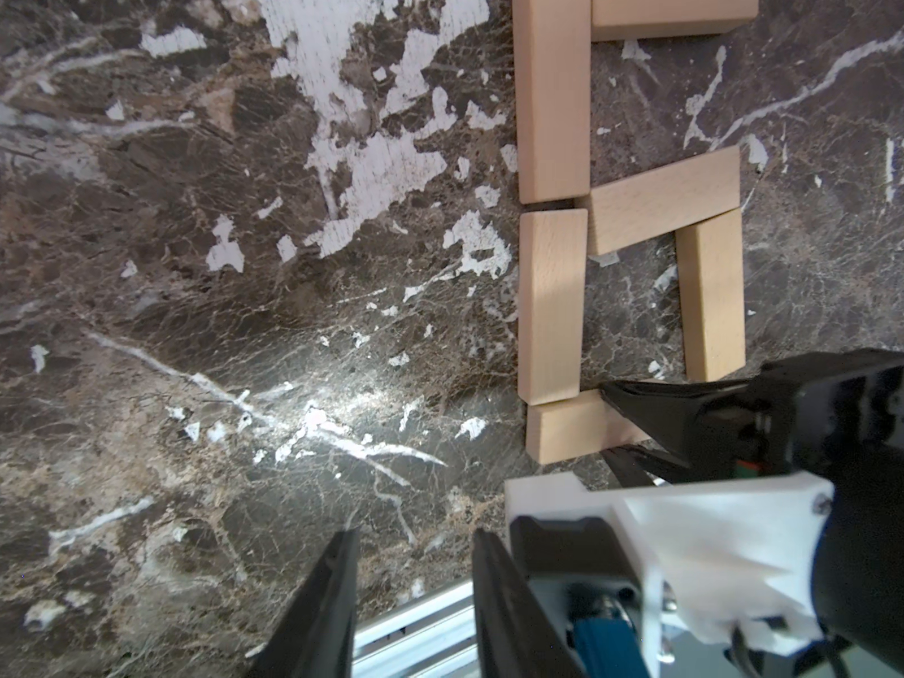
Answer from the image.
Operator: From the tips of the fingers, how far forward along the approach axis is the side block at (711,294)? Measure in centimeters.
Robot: 13.5
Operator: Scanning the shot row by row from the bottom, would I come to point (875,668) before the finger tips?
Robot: yes
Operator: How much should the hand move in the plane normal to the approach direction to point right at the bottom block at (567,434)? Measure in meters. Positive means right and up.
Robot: (0.081, -0.048)
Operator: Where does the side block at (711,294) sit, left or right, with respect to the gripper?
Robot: right
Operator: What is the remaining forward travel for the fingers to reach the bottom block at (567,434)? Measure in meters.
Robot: 0.100
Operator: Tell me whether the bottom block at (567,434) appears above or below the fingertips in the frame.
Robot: above
